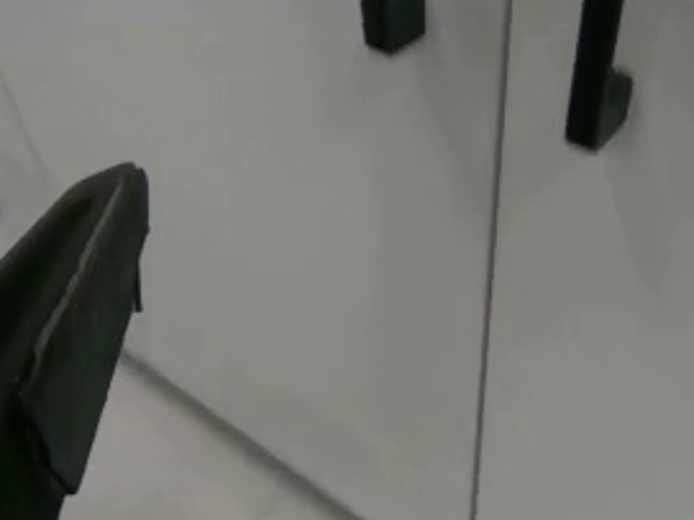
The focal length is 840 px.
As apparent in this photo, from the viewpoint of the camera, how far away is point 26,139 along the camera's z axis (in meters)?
0.63

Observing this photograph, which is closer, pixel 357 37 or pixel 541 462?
pixel 357 37

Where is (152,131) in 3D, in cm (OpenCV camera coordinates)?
(-11.2, -7.5, 49.0)

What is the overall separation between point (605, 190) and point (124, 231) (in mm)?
220

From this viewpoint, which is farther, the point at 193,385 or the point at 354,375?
the point at 193,385

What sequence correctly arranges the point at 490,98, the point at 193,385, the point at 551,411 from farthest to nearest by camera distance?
1. the point at 193,385
2. the point at 551,411
3. the point at 490,98

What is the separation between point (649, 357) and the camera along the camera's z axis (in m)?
0.34

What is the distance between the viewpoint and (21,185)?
2.311ft

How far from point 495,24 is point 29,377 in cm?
22.6

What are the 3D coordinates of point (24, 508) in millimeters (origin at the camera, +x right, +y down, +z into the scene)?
(-33, 25, 88)

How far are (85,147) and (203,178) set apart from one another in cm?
12.6

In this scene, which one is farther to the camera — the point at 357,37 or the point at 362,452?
the point at 362,452

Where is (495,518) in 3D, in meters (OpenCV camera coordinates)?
(0.093, 0.161, 0.528)

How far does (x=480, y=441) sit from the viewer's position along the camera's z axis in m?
0.48

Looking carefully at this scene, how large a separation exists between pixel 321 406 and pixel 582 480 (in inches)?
8.26

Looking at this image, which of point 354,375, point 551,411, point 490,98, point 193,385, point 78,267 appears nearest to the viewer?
point 78,267

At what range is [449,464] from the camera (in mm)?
516

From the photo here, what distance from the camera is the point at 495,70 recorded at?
0.955 ft

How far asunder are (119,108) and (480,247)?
24.9 centimetres

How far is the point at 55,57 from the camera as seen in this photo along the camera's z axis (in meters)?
0.51

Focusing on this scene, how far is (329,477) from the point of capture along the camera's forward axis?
67.5cm

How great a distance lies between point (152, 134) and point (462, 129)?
9.19 inches

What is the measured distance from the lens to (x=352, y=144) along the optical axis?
372 mm
